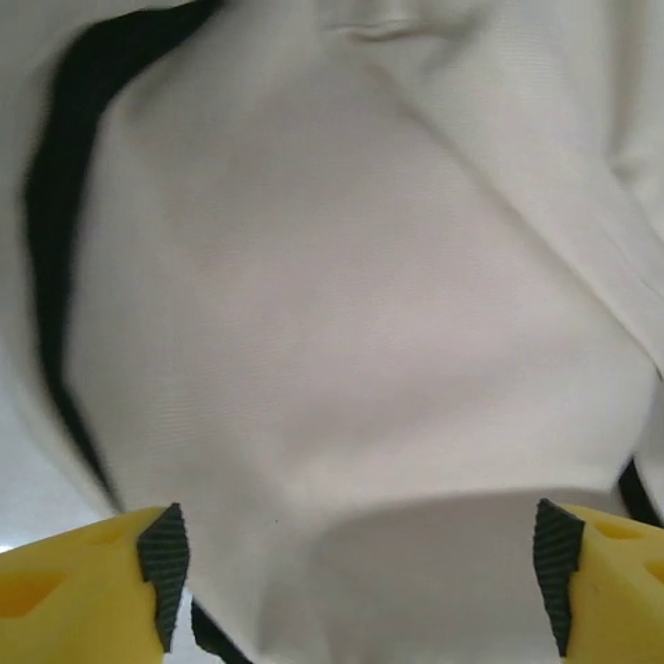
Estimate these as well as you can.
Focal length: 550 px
If you had to point to where the black strap located at <103, 61> is, would you point left or right of centre? Answer in JSON. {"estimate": "left"}
If you stood in front of the camera looking at it, would the black strap located at <103, 61> be on your left? Answer in JSON. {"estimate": "no"}
